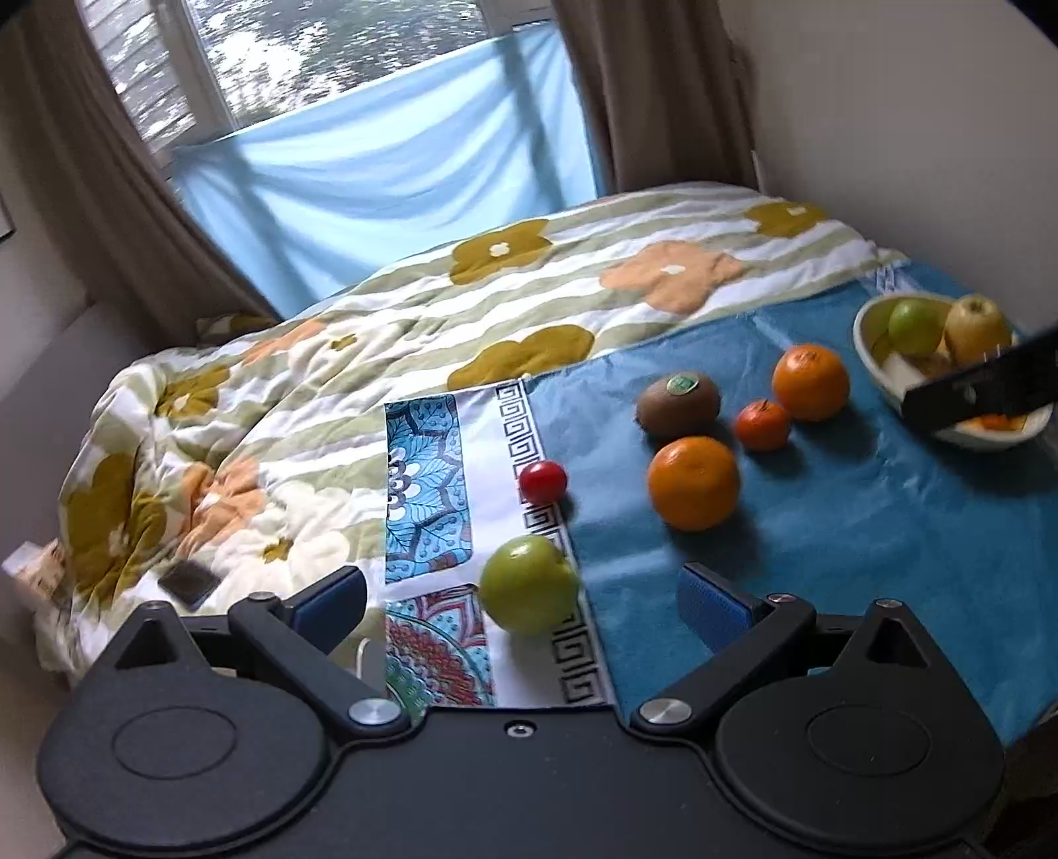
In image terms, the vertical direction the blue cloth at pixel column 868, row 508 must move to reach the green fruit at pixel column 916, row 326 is up.
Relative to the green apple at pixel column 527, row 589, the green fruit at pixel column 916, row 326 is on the right in the image.
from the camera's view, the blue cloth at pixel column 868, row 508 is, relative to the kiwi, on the right.
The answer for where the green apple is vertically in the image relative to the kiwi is down.
